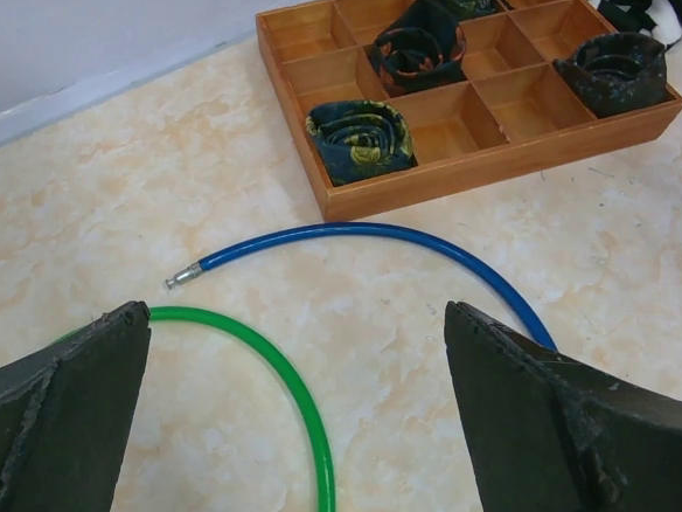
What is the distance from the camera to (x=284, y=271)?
17.20 inches

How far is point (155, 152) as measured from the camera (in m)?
0.500

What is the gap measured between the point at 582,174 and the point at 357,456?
33.8 centimetres

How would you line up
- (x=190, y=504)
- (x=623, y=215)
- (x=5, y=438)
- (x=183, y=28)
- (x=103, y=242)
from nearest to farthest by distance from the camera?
(x=5, y=438)
(x=190, y=504)
(x=103, y=242)
(x=623, y=215)
(x=183, y=28)

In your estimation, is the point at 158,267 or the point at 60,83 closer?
the point at 158,267

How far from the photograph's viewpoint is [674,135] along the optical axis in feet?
1.742

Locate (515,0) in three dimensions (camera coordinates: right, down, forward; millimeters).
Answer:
(211, -311, 628)

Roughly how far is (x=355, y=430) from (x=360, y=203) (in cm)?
18.7

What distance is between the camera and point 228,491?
0.348m

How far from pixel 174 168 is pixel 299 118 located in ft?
0.447

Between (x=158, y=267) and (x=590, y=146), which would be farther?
(x=590, y=146)

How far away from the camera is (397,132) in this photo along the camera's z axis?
17.70 inches

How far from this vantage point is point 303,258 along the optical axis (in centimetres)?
44.4

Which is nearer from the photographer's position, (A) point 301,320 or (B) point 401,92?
(A) point 301,320

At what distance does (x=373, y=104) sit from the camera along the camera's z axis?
45.2 centimetres

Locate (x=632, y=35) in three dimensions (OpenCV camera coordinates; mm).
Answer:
(275, -209, 500)

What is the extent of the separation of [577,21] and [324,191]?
0.368m

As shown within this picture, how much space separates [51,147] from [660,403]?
56.0cm

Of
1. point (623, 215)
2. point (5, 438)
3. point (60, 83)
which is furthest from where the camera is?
point (60, 83)

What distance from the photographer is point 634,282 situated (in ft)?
1.459

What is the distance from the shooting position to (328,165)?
0.431 metres

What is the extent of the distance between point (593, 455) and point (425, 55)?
1.613 ft

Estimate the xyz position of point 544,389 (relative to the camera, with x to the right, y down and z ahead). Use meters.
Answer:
(0.036, 0.024, 0.093)
